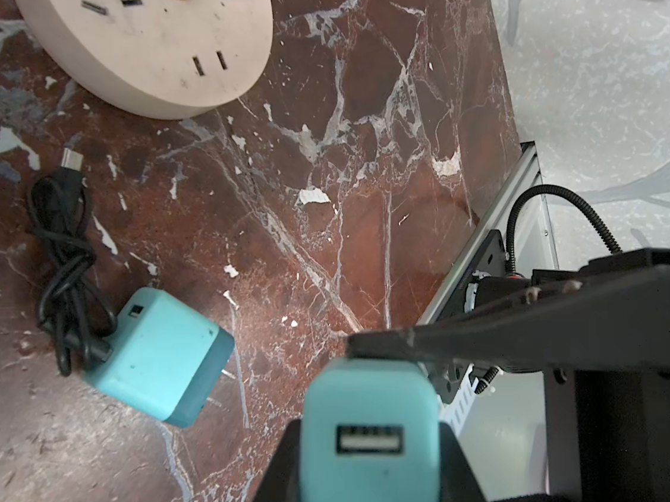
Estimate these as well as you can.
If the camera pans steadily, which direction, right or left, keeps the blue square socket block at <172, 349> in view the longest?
left
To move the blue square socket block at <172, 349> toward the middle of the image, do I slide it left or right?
right
